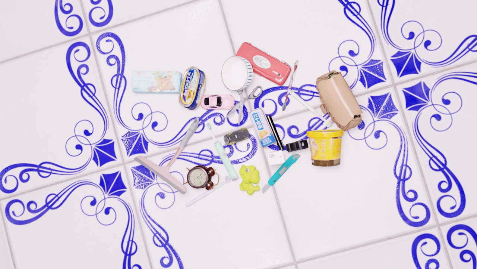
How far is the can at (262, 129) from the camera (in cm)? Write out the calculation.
Edges: (254, 109), (269, 145)
Physical span parallel to the image plane: about 13.5 cm
Apparent span = sqrt((269 - 254)^2 + (145 - 109)^2) = 39 px
Focal length: about 340 px
Distance = focal length * physical span / apparent span = 340 * 13.5 / 39 = 117.7 cm
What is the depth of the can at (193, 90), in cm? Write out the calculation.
Edges: (196, 67), (185, 107)
Physical span parallel to the image plane: about 14.7 cm
Apparent span = sqrt((196 - 185)^2 + (107 - 67)^2) = 41 px
Distance = focal length * physical span / apparent span = 340 * 14.7 / 41 = 121.9 cm
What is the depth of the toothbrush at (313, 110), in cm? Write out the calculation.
Edges: (289, 92), (331, 126)
Physical span parallel to the image plane: about 18.9 cm
Apparent span = sqrt((331 - 289)^2 + (126 - 92)^2) = 54 px
Distance = focal length * physical span / apparent span = 340 * 18.9 / 54 = 119.0 cm
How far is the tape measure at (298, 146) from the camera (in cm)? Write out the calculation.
Edges: (286, 148), (307, 143)
Physical span parallel to the image plane: about 7.6 cm
Apparent span = sqrt((307 - 286)^2 + (148 - 143)^2) = 22 px
Distance = focal length * physical span / apparent span = 340 * 7.6 / 22 = 117.5 cm
